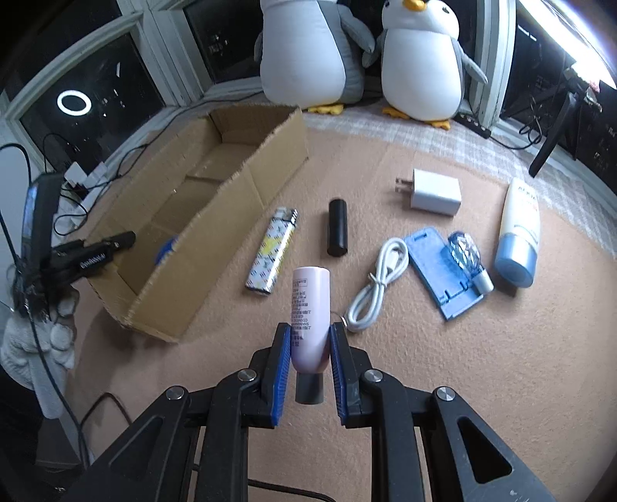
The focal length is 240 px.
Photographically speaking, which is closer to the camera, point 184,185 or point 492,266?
point 492,266

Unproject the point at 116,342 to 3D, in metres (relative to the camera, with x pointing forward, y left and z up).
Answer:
(0.189, 0.214, -0.082)

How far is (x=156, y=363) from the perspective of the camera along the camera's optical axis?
6.83 inches

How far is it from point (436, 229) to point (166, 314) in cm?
23.6

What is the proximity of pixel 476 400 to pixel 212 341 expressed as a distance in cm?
21.1

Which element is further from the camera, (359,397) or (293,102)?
(293,102)

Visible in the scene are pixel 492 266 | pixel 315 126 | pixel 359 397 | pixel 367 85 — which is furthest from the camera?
pixel 367 85

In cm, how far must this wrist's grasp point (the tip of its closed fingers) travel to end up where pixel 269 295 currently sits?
6.9

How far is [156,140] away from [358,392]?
2.027 feet

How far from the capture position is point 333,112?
1.005ft

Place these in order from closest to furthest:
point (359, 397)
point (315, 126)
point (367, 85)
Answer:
point (359, 397) → point (315, 126) → point (367, 85)

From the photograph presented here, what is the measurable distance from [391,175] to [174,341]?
26.4cm

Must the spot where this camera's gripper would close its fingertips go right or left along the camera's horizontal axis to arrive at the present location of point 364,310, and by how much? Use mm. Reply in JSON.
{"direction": "right", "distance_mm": 38}

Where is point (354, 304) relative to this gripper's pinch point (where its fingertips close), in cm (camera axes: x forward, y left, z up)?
(3.5, -3.1, 1.1)

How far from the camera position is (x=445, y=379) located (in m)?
0.135

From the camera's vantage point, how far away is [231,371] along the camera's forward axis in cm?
16.3

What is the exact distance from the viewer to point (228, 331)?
17.9cm

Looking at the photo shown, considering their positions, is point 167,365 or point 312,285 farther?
point 167,365

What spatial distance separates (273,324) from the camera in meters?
0.176

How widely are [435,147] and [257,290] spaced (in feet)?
0.901

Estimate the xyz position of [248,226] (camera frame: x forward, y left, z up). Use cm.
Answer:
(21.0, 5.6, 3.8)

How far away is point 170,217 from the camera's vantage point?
9.93 inches

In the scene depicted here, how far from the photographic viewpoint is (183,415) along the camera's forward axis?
5.4cm

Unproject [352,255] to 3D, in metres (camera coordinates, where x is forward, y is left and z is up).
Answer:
(0.193, -0.035, 0.011)

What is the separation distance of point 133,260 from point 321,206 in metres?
0.231

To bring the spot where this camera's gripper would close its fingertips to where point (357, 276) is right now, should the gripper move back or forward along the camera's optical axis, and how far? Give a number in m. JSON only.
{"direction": "forward", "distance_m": 0.054}

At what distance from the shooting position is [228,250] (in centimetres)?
19.7
